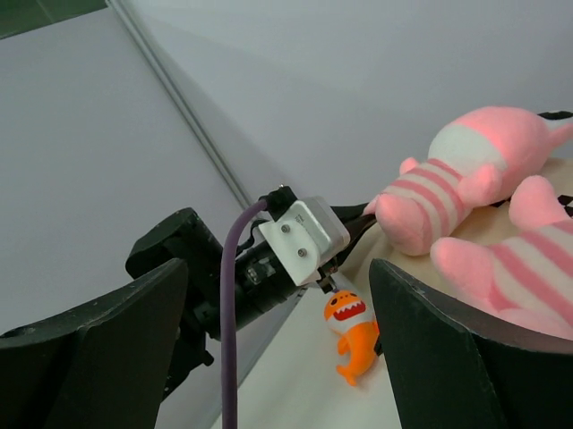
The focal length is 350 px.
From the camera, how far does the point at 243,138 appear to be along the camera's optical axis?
2.936ft

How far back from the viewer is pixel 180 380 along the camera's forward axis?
302 mm

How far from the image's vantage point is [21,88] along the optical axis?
0.70m

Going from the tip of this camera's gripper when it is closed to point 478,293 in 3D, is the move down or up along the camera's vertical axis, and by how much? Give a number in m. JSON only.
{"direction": "down", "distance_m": 0.021}

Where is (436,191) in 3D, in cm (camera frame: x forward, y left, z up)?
(30.6, -13.1, 2.3)

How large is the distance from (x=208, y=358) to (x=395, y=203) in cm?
21.3

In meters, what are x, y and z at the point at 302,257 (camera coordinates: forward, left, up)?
(0.234, -0.010, -0.027)

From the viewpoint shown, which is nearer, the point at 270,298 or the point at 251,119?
the point at 270,298

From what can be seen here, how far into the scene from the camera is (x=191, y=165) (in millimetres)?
945

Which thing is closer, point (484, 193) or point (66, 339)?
point (66, 339)

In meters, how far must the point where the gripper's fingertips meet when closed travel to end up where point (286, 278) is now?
0.16

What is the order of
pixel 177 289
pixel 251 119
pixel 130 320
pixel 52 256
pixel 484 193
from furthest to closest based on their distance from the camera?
pixel 251 119, pixel 52 256, pixel 484 193, pixel 177 289, pixel 130 320

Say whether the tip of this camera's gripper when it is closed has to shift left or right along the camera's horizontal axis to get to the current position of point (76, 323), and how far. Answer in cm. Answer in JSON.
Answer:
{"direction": "left", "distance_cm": 4.4}

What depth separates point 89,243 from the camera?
763 millimetres

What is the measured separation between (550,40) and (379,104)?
0.831ft

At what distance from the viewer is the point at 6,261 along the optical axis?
0.66 m

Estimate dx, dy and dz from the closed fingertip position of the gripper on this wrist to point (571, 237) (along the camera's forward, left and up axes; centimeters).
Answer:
(3.4, -15.4, 1.0)

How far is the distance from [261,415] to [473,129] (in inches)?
29.98

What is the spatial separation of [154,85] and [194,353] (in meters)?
0.80

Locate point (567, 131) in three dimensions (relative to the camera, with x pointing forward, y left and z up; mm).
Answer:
(289, -234, 71)

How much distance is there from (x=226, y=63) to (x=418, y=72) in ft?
1.39

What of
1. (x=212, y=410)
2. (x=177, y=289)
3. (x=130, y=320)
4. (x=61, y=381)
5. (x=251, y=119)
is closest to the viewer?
(x=61, y=381)

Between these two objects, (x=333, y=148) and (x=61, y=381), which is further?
(x=333, y=148)

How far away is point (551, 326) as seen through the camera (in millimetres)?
161

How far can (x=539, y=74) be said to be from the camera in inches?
18.58

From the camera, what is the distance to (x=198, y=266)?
0.28 m

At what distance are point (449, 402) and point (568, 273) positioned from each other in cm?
13.7
